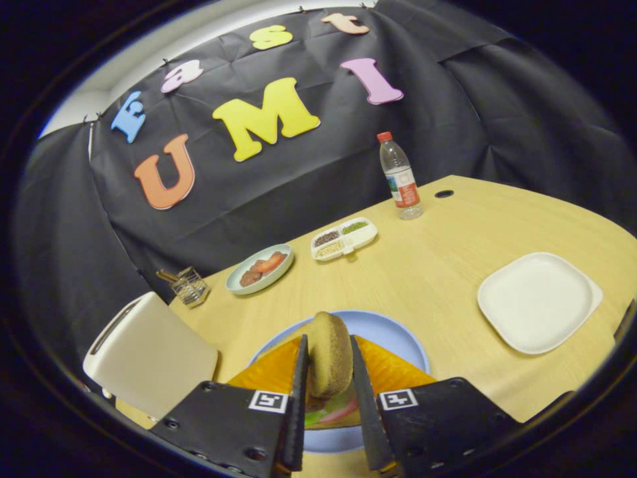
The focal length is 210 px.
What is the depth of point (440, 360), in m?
0.162
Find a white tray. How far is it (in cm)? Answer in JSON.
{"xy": [357, 238], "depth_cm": 49.3}
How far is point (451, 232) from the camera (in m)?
0.376
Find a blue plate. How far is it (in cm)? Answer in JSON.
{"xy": [372, 326], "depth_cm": 22.0}
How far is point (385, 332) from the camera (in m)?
0.204
